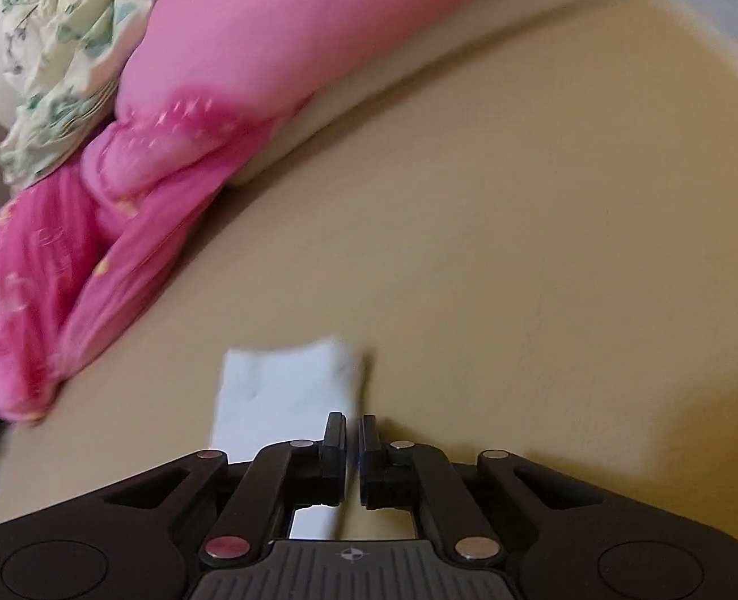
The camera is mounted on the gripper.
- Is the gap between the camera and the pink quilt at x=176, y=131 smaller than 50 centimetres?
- Yes.
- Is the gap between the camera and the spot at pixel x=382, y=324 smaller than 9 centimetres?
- No.
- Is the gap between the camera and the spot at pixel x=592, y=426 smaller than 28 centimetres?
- Yes.
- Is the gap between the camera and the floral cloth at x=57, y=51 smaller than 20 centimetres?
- No.
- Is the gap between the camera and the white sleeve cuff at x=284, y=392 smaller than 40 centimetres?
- Yes.
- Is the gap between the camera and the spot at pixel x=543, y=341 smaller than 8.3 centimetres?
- No.
